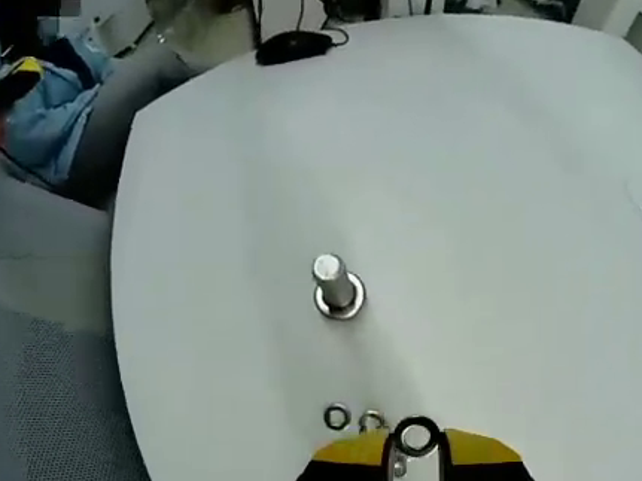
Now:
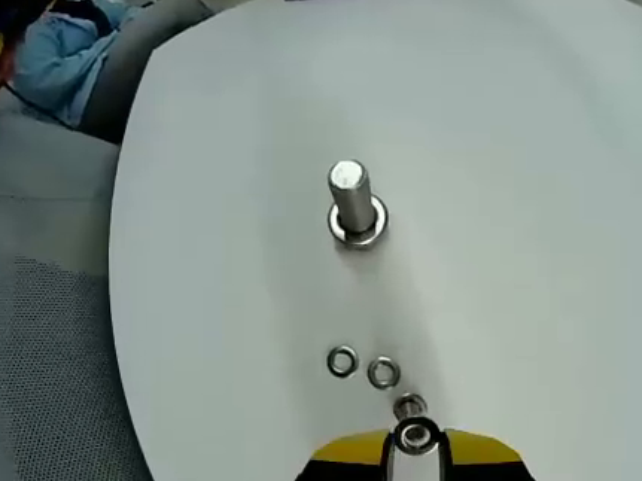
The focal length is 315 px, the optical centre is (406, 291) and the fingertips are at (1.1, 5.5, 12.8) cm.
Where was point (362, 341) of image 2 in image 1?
[352, 400]
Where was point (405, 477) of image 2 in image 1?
out of view
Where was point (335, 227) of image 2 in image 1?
[321, 303]
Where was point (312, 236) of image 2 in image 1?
[299, 308]
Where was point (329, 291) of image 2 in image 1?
[320, 358]
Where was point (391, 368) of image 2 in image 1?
[378, 419]
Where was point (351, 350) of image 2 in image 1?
[343, 406]
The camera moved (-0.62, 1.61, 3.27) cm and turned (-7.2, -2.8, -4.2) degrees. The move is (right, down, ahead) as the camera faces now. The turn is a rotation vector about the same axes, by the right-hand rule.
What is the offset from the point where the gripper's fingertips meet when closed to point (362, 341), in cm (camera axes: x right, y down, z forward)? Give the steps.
Same point in image 1: (352, 400)
Lens distortion: too large to triangulate
Depth by eye ≈ 18.6 cm
Right of the camera = (x − centre x) × depth ÷ focal length = (362 − 406) × 18.6 ÷ 315 = -2.6 cm
Down from the camera = (y − centre y) × depth ÷ focal length = (341 − 291) × 18.6 ÷ 315 = 3.0 cm
Offset = (right, down, depth) − fingertips = (-2.6, 3.0, 18.6) − (1.1, 5.5, 12.8) = (-3.7, -2.5, 5.8) cm
Between the fingers? no
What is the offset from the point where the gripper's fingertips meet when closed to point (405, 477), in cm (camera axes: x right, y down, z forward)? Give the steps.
Same point in image 1: out of view, so can't triangulate
Depth by eye ≈ 17.1 cm
Right of the camera ≈ -0.1 cm
Down from the camera ≈ 11.5 cm
Offset = (right, down, depth) − fingertips = (-0.1, 11.5, 17.1) − (1.1, 5.5, 12.8) = (-1.2, 6.0, 4.3) cm
Between the fingers? no
